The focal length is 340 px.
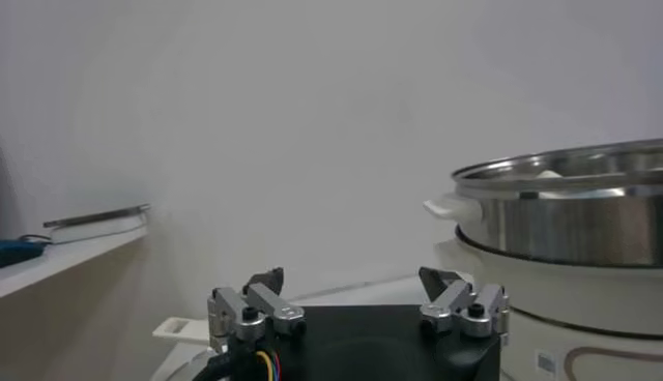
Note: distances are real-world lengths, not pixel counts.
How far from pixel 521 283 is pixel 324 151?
17.41 inches

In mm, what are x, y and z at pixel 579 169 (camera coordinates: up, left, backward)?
(35, -349, -480)

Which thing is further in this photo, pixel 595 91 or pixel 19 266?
pixel 595 91

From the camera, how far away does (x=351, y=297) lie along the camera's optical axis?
0.662 meters

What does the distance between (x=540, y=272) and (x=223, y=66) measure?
0.608 meters

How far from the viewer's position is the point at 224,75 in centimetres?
64.5

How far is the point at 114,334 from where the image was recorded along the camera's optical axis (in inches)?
26.87

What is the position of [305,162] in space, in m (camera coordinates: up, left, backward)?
(0.062, 0.058, -0.672)

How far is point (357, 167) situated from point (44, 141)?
0.601 m

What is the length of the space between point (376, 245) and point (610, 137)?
1.797 feet

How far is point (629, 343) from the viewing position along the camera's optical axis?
10.51 inches

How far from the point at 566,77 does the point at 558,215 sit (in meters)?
0.570

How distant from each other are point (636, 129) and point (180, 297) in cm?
101.4

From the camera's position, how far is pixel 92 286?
0.670 meters

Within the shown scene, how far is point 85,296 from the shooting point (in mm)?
671

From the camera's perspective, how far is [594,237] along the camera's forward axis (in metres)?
0.260

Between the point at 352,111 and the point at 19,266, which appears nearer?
the point at 19,266

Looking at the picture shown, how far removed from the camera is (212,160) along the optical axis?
660 millimetres

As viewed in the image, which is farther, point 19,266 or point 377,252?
point 377,252

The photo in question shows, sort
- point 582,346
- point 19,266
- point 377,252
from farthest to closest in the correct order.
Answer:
point 377,252 > point 19,266 > point 582,346

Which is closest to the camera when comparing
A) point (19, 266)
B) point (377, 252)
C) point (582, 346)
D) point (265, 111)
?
point (582, 346)

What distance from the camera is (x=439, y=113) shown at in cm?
68.1

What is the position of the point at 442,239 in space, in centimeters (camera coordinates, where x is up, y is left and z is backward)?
(-9.6, -22.7, -71.4)
